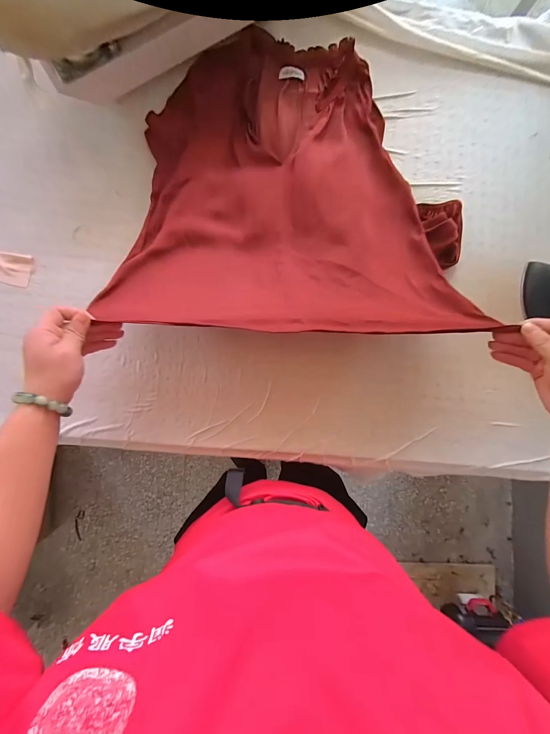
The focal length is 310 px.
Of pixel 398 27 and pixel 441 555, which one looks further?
pixel 441 555

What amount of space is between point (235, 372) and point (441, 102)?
66.3 cm

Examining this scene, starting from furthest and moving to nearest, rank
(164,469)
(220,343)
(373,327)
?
1. (164,469)
2. (220,343)
3. (373,327)

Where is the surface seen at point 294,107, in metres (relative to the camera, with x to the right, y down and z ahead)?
(0.037, -0.486, 0.574)

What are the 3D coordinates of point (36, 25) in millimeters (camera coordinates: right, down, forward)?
(-320, -458, 410)

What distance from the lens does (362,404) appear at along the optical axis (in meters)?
0.57

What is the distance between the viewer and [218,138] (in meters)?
0.56

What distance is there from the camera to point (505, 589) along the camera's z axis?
1399 mm

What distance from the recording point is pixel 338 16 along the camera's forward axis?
0.58 m

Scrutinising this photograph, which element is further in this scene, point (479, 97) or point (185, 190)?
point (479, 97)

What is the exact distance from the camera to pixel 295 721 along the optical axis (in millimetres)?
159

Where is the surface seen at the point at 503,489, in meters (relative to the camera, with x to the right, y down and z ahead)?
(1.128, 0.605, 1.511)

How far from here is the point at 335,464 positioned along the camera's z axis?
0.55 meters

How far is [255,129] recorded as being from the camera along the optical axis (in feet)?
1.85

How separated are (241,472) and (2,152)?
2.351ft

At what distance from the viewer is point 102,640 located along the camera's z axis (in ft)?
0.68

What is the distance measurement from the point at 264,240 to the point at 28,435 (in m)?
0.44

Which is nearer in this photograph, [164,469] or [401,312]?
[401,312]

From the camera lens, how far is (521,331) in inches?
16.31

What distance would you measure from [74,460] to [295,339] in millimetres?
1360

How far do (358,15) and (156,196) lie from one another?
0.51 meters

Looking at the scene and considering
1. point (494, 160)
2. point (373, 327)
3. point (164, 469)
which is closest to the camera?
point (373, 327)

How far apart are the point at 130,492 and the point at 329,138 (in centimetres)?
151.4
